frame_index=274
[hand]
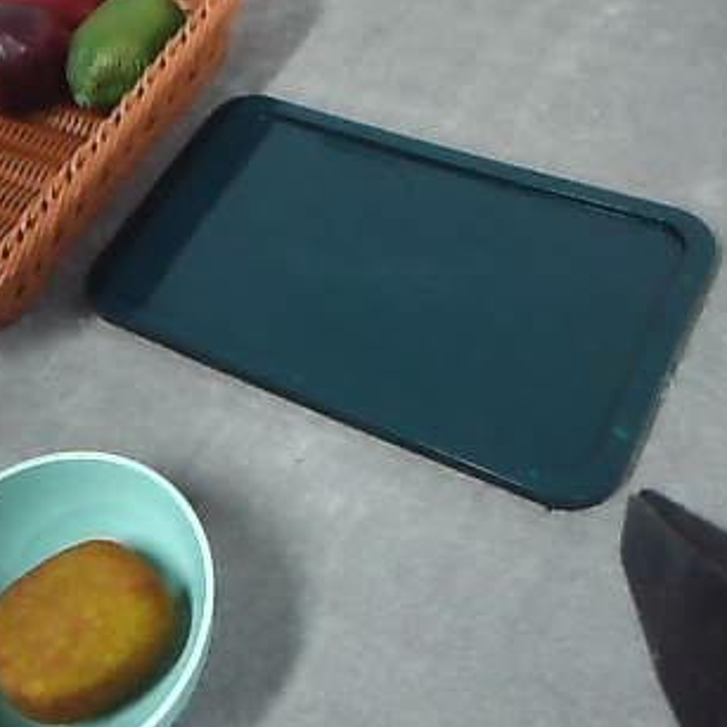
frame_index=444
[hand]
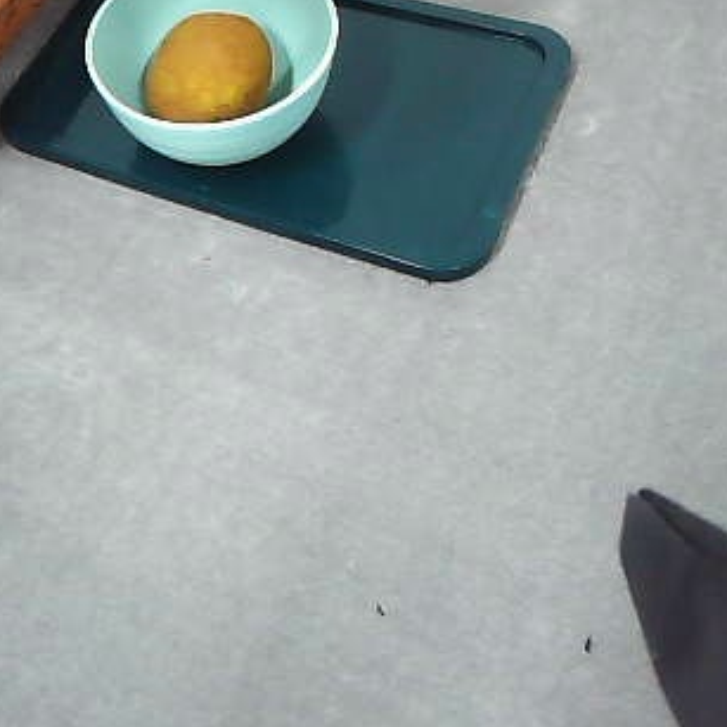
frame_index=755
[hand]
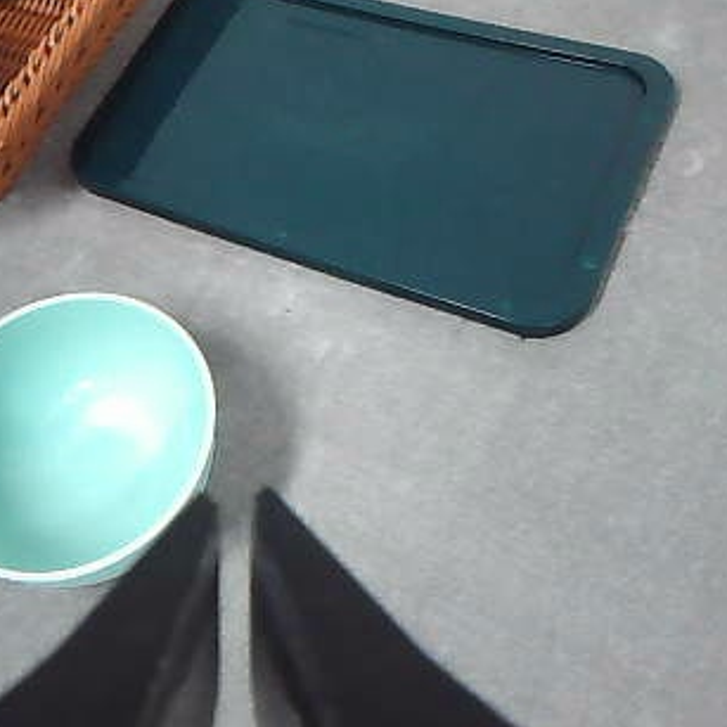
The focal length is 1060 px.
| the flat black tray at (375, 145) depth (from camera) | 521 millimeters |
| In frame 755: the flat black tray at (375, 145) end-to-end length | 270 millimeters |
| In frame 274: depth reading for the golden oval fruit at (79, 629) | 391 millimeters |
